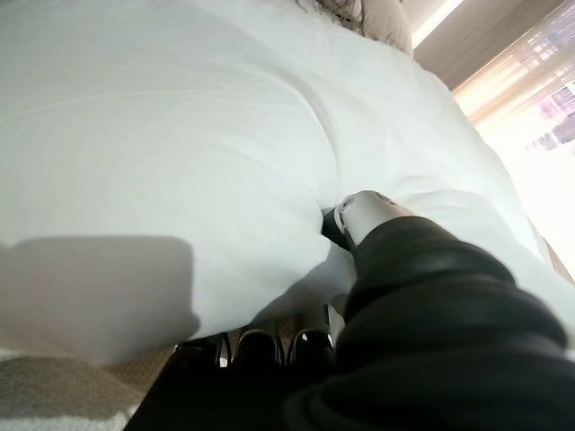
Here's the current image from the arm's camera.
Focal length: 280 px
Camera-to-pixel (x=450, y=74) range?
roughly 2.57 meters
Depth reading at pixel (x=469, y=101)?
roughly 2.62 meters
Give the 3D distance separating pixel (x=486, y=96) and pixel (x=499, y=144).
roughly 0.44 meters
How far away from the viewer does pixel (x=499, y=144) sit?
roughly 2.55 meters
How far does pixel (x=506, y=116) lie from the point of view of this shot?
roughly 2.44 meters
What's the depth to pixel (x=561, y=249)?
roughly 2.43 meters
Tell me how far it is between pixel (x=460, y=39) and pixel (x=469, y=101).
roughly 0.57 meters
